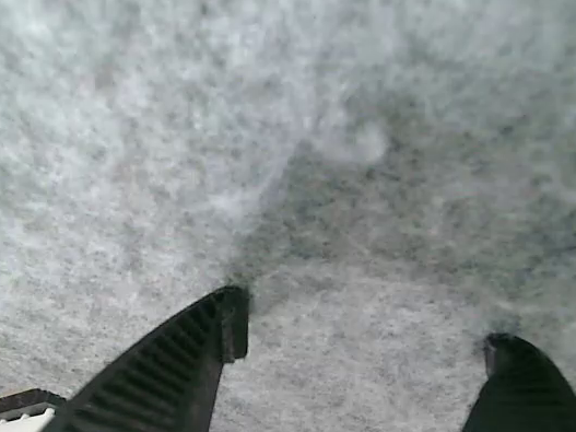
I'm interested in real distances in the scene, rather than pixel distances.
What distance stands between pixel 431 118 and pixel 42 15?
0.233 ft

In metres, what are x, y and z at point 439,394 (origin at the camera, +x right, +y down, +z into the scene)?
(0.042, 0.049, 0.141)

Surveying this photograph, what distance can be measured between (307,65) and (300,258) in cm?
4.7

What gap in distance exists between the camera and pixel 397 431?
0.154 meters

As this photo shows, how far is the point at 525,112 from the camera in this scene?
0.088m

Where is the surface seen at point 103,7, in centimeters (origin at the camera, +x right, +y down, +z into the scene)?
(-3.1, -3.5, 8.2)

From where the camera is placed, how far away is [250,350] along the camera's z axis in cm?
14.1

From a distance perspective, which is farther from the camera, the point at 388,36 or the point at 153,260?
the point at 153,260

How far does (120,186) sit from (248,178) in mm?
29

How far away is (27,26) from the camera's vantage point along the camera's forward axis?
8.6 cm

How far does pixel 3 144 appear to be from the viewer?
0.103 metres

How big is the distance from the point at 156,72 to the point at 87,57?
1.3 cm

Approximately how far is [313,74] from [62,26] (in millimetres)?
45

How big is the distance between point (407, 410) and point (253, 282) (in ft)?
0.207

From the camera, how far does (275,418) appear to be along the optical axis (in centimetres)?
15.8

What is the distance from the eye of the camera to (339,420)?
0.502 ft

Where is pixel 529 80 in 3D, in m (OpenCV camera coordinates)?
(0.040, -0.023, 0.084)

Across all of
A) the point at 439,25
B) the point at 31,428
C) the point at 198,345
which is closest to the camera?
the point at 439,25

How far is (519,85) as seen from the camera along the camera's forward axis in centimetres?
8.5

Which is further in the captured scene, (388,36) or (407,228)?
(407,228)

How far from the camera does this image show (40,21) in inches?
3.34

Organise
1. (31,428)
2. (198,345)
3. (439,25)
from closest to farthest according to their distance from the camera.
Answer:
(439,25) → (198,345) → (31,428)

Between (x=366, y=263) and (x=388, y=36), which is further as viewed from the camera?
(x=366, y=263)
